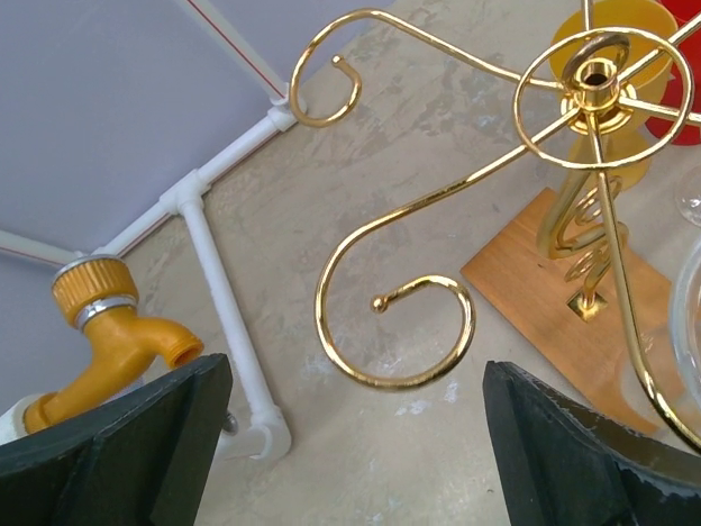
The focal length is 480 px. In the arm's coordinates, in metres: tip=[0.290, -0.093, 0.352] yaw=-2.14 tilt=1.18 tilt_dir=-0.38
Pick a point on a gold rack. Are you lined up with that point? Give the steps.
Gold rack: at (600, 103)
Spot straight below the gripper: (513, 388)
Gap right in the image ≈ 0.080 m
Gap up in the image ≈ 0.076 m
Image right, in the arm's axes = (cos(yaw), sin(yaw)) = (cos(-2.14), sin(-2.14)) = (-0.539, -0.842)
Image up, in the arm's axes = (-sin(yaw), cos(yaw)) = (0.842, -0.539)
Move = gap right * image right + gap up * image up = 0.080 * (-0.539, -0.842) + 0.076 * (0.842, -0.539) = (0.021, -0.108) m
Goal = tip + move = (0.290, -0.093) + (0.021, -0.108) = (0.311, -0.201) m
Distance to move = sqrt(0.021^2 + (-0.108)^2) = 0.110 m
Lined up (within 0.02 m)? 0.110 >= 0.02, so no
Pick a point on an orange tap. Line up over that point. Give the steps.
Orange tap: at (94, 287)
Spot straight below the gripper: (513, 388)
Gap right in the image ≈ -0.163 m
Gap up in the image ≈ 0.038 m
Image right, in the arm's axes = (cos(yaw), sin(yaw)) = (cos(-2.14), sin(-2.14)) = (-0.539, -0.842)
Image up, in the arm's axes = (-sin(yaw), cos(yaw)) = (0.842, -0.539)
Move = gap right * image right + gap up * image up = -0.163 * (-0.539, -0.842) + 0.038 * (0.842, -0.539) = (0.120, 0.117) m
Goal = tip + move = (0.290, -0.093) + (0.120, 0.117) = (0.410, 0.024) m
Distance to move = sqrt(0.120^2 + 0.117^2) = 0.168 m
Lined up already (within 0.02 m)? 0.168 >= 0.02, so no
